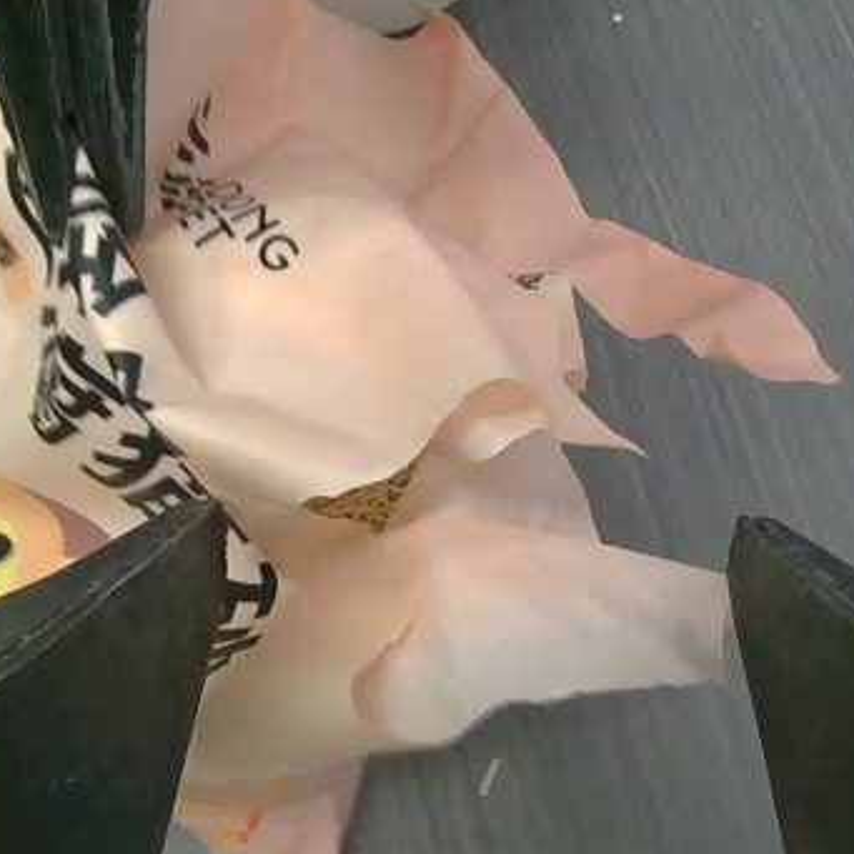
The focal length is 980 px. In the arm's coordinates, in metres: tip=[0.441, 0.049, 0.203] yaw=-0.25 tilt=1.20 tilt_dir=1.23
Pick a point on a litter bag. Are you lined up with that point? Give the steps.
Litter bag: at (319, 331)
Where the gripper would land if lowered straight down: (473, 535)
Error right in the picture: about -0.025 m
Error up in the picture: about 0.030 m
Picture right, in the arm's axes = (cos(yaw), sin(yaw)) = (cos(-0.25), sin(-0.25)) = (0.969, -0.247)
Picture up, in the arm's axes = (-sin(yaw), cos(yaw)) = (0.247, 0.969)
Move = error right * picture right + error up * picture up = -0.025 * (0.969, -0.247) + 0.030 * (0.247, 0.969) = (-0.017, 0.035) m
Goal = tip + move = (0.441, 0.049) + (-0.017, 0.035) = (0.424, 0.084) m
Distance to move = sqrt((-0.017)^2 + 0.035^2) = 0.039 m
Lined up (within 0.02 m)? 0.039 >= 0.02, so no
